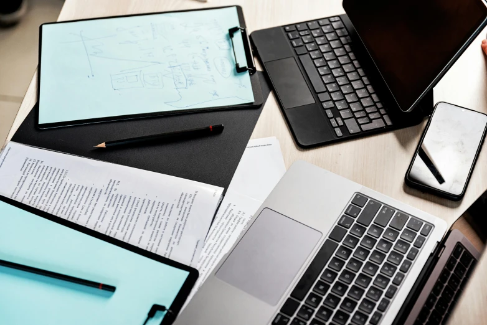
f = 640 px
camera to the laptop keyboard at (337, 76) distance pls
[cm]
around 89.1 cm
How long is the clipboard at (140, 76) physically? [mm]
around 302 mm
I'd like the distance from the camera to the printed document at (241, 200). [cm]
around 81.1 cm
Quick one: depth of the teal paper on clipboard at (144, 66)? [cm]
around 91.0 cm
